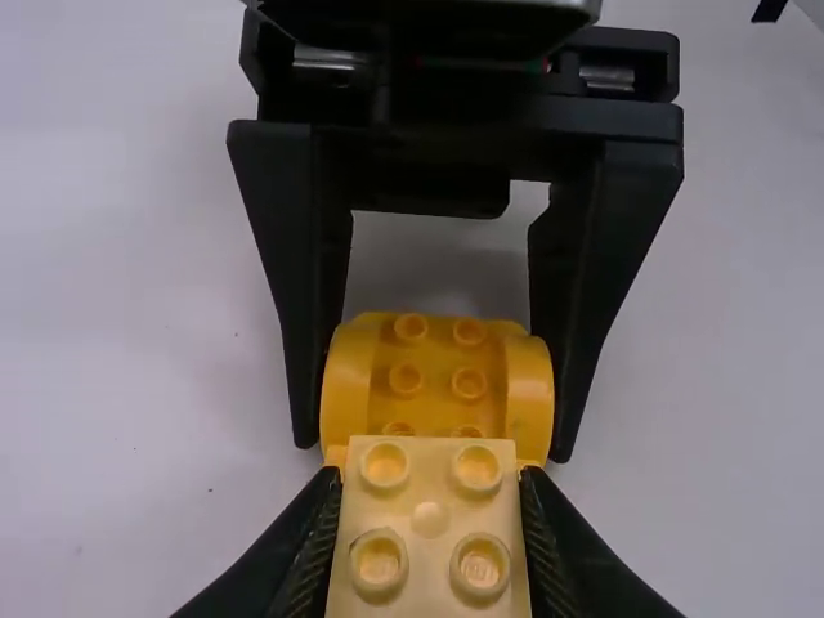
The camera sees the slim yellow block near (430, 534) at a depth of 9.1 cm.
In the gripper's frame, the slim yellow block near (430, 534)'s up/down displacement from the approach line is 0.3 cm down.
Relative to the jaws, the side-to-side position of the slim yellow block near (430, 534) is 0.1 cm to the right.
